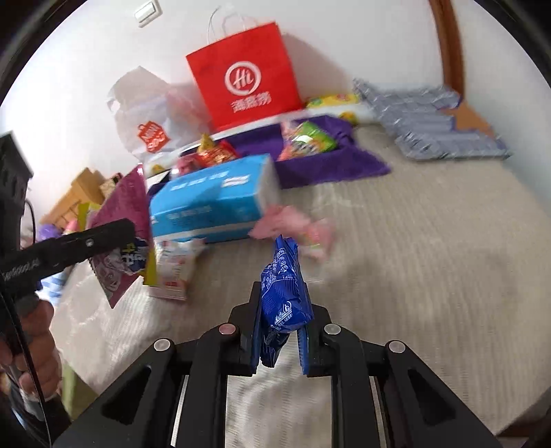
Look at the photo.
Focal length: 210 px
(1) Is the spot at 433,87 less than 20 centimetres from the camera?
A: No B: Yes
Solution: A
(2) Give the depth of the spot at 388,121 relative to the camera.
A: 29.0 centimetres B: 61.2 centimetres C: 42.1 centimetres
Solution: A
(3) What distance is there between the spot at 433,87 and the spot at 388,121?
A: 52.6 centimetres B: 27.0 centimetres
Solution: B
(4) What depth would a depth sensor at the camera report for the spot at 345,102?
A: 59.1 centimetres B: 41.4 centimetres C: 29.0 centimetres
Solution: B
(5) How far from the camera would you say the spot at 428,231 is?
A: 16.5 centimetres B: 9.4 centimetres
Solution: A
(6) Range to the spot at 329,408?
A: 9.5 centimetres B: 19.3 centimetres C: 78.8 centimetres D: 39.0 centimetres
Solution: A
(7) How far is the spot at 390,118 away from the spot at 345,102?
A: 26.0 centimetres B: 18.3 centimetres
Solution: B
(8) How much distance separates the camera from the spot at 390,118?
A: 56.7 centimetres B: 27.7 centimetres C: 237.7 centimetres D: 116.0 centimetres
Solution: B
